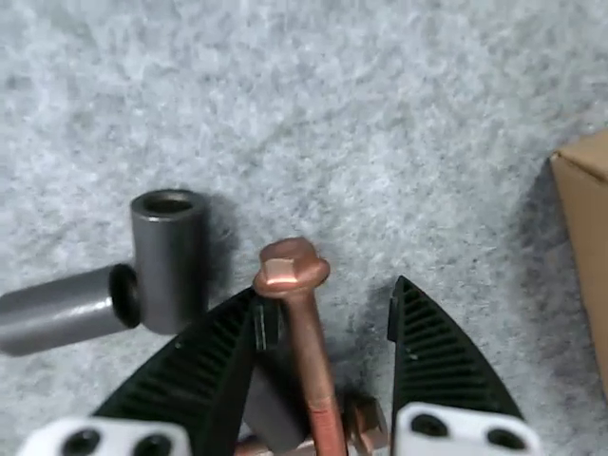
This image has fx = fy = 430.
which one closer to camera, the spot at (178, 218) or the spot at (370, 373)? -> the spot at (178, 218)
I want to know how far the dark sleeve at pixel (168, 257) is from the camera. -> roughly 0.12 metres
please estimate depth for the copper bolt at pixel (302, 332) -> roughly 0.12 metres
